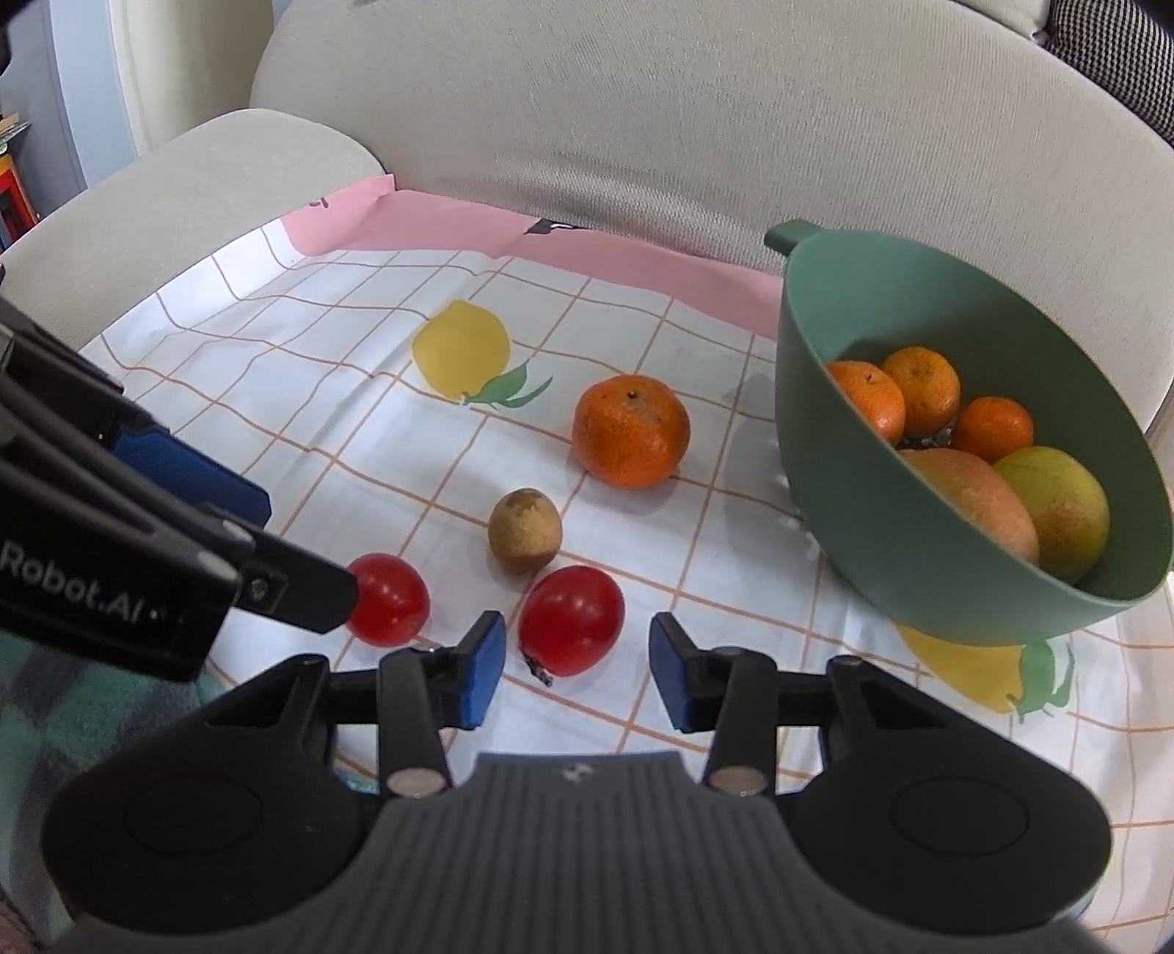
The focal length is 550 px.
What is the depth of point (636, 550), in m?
0.198
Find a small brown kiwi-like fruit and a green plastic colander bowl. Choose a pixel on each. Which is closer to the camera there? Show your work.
Small brown kiwi-like fruit: pixel (523, 521), depth ≈ 17.8 cm
Green plastic colander bowl: pixel (862, 296), depth ≈ 22.9 cm
Comparison: 17.8 < 22.9
Answer: small brown kiwi-like fruit
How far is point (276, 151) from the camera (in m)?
0.369
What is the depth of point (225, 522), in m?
0.093
